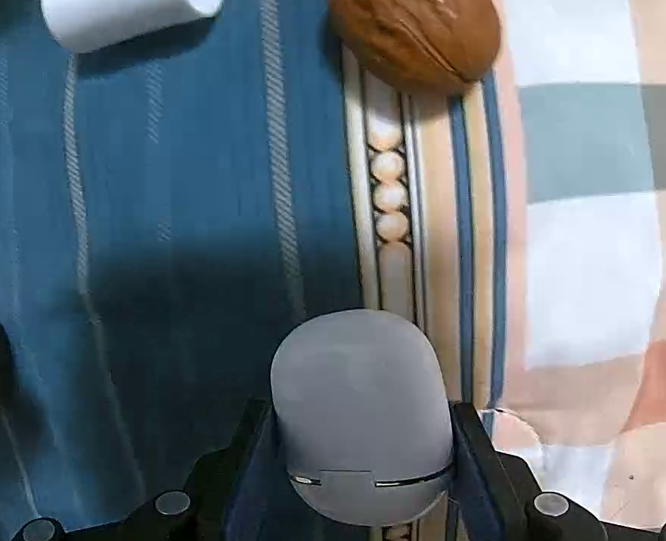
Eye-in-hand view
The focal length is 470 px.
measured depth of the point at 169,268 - 13 cm.
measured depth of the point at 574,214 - 11 cm.
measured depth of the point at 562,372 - 12 cm.
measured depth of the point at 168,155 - 12 cm.
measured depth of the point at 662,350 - 11 cm.
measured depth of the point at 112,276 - 13 cm.
